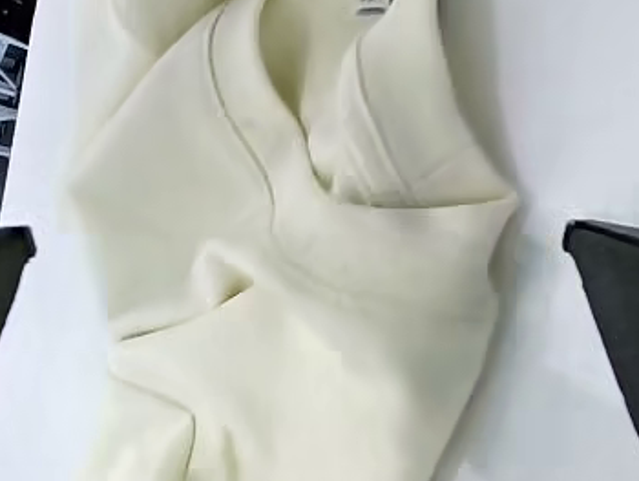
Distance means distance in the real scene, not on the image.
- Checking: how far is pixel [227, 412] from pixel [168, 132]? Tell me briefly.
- Approximately 9.1 cm.
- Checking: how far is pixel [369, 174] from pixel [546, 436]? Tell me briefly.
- Approximately 6.6 cm.
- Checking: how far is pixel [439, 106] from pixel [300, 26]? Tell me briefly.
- Approximately 7.1 cm.
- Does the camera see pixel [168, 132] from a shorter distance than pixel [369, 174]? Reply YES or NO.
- NO
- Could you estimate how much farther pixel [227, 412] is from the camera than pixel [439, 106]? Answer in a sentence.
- I'd say 3.5 cm.
